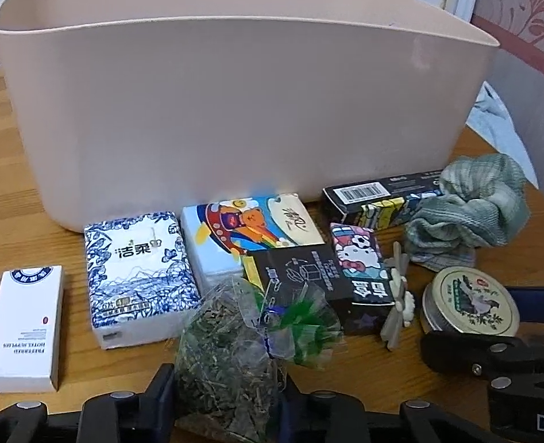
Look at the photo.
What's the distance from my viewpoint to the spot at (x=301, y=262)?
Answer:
0.184 m.
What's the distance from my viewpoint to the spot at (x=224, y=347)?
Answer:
0.122 m.
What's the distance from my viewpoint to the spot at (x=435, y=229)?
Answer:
0.199 m.
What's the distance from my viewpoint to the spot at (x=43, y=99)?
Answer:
0.160 m.
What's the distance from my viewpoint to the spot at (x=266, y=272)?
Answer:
0.176 m.
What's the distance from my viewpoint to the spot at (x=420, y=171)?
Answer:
0.275 m.
